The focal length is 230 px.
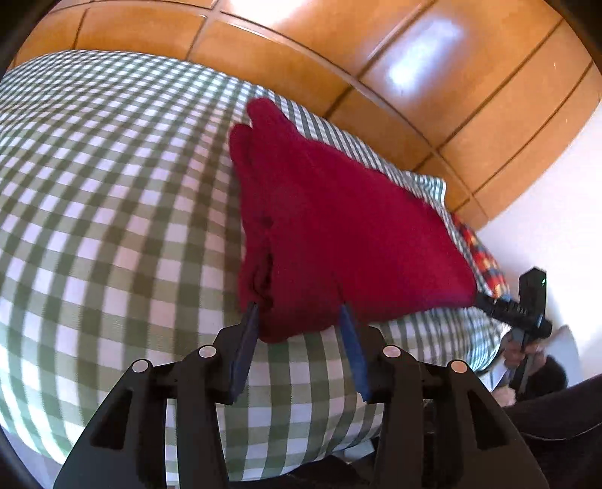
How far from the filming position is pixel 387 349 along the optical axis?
7.6cm

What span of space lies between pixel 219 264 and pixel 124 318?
2.99 inches

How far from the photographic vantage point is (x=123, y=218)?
12.7cm

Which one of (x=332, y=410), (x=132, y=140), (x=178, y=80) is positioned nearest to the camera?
(x=332, y=410)

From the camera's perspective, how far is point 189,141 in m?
0.207

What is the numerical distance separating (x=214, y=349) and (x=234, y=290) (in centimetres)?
7.7

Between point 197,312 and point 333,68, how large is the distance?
0.574m

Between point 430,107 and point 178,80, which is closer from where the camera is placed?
point 178,80

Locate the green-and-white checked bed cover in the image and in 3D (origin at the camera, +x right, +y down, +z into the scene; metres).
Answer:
(113, 211), at (-0.135, -0.029, 0.124)

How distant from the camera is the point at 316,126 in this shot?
0.416 metres

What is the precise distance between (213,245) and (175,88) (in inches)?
11.74

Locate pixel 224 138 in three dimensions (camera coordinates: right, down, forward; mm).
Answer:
(-91, -136, 243)

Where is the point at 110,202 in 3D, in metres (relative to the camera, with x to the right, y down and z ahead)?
(-0.141, -0.036, 0.125)

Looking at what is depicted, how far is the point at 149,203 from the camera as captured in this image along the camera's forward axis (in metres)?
0.145

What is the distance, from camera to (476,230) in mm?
1036

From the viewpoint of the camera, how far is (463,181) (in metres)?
0.739

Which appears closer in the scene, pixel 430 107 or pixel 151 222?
pixel 151 222

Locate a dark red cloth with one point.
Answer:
(339, 226)

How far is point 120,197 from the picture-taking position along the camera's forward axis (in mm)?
132
